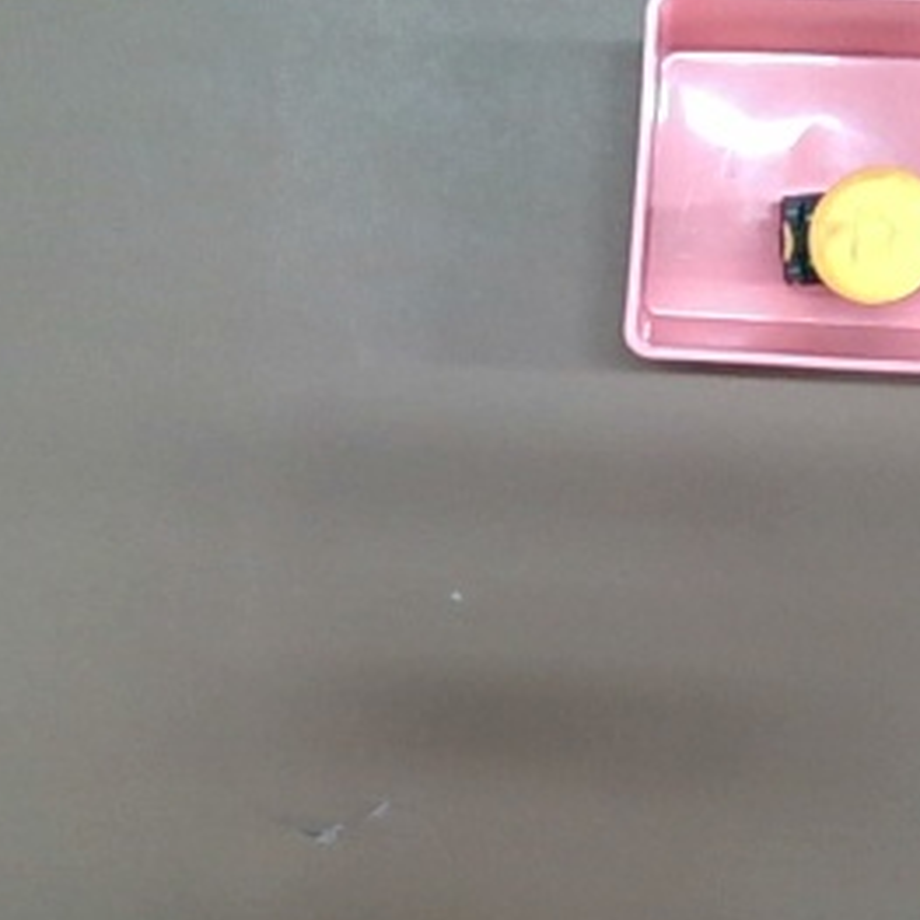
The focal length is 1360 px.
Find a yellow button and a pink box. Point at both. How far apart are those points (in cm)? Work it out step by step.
Yellow button: at (879, 222), depth ≈ 39.0 cm
Pink box: at (778, 89), depth ≈ 46.0 cm
Offset across the image ≈ 6.5 cm
Depth offset = 46.0 - 39.0 = 7.0 cm
Straight-line distance = √(offset across the image² + depth offset²) = √(6.5² + 7.0²) = 9.6 cm
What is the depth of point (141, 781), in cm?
54.0
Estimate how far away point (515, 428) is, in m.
0.495
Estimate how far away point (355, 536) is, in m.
0.509
